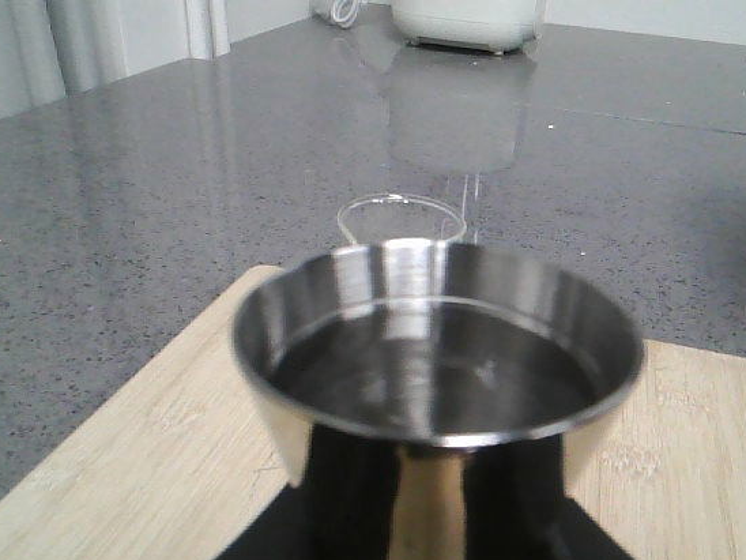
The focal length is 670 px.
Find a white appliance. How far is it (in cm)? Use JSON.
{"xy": [497, 26], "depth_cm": 89.4}
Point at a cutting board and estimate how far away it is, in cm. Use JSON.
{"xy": [724, 476], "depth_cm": 23.8}
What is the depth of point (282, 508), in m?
0.088
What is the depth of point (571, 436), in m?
0.060
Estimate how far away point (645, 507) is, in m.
0.223
